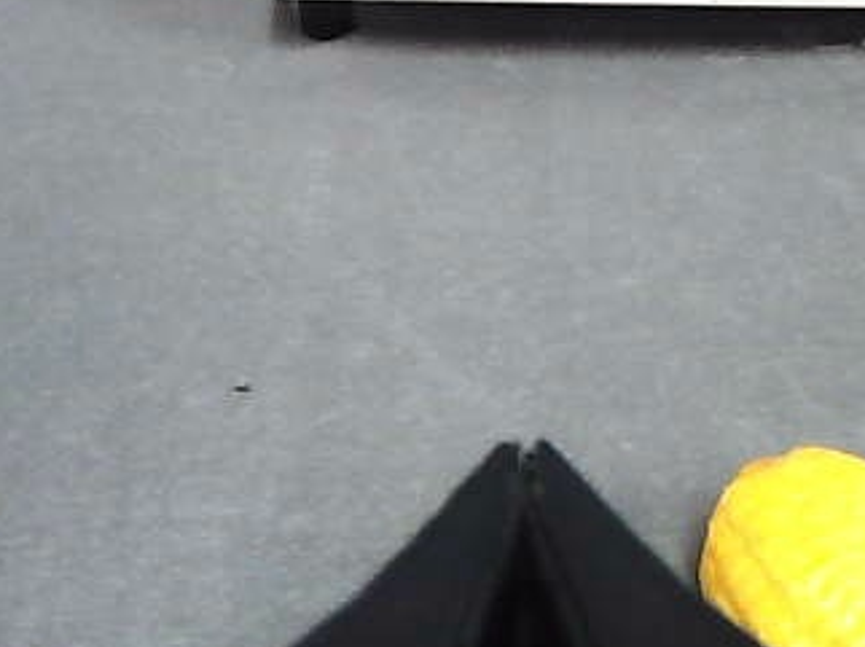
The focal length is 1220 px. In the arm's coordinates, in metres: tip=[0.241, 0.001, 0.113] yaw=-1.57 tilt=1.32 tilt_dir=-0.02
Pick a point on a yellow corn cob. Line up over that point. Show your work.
Yellow corn cob: at (863, 583)
Going straight down, the gripper lands: below the picture
Error right in the picture: about 0.060 m
Error up in the picture: about 0.051 m
Picture right, in the arm's axes = (cos(yaw), sin(yaw)) = (cos(-1.57), sin(-1.57)) = (0.001, -1.000)
Picture up, in the arm's axes = (-sin(yaw), cos(yaw)) = (1.000, 0.001)
Move = error right * picture right + error up * picture up = 0.060 * (0.001, -1.000) + 0.051 * (1.000, 0.001) = (0.051, -0.060) m
Target = tip + move = (0.241, 0.001) + (0.051, -0.060) = (0.292, -0.059) m
Distance to move = sqrt(0.051^2 + (-0.060)^2) = 0.079 m
Lined up before moving (within 0.02 m)? 0.079 >= 0.02, so no
